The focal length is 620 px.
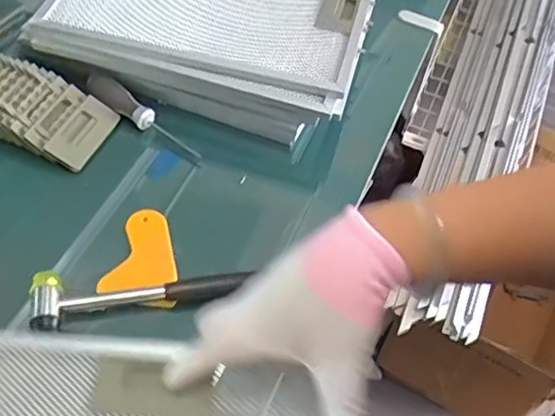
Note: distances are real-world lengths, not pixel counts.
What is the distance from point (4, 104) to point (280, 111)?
0.276m

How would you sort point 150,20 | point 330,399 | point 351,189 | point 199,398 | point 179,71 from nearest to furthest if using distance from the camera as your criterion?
point 330,399, point 199,398, point 179,71, point 150,20, point 351,189

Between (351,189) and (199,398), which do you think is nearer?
(199,398)

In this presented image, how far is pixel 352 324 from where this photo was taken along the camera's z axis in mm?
377

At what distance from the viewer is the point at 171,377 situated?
1.357 feet

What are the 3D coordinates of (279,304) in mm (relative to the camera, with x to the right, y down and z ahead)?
(1, 61, 390)

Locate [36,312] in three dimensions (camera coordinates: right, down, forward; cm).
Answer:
(-19.7, 8.6, 50.3)

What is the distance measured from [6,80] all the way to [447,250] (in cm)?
48.7

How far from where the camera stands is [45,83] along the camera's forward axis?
2.154 feet

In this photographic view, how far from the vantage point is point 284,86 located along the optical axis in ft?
2.059

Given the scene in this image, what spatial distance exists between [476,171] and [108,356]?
68.1 centimetres

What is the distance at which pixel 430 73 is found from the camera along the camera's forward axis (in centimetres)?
105.2

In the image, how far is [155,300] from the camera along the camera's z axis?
542 mm

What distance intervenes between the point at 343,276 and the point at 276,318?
0.166ft

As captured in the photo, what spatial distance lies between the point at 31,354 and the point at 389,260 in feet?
0.846

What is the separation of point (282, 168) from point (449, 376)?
1.559 ft

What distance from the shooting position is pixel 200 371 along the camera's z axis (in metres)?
0.409

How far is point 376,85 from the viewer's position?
91.7 cm

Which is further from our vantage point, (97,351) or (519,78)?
(519,78)

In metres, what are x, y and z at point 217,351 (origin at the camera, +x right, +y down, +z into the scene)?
(-0.040, 0.095, 0.405)

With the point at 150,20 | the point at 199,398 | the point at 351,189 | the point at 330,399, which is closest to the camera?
the point at 330,399

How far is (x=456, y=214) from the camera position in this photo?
15.49 inches
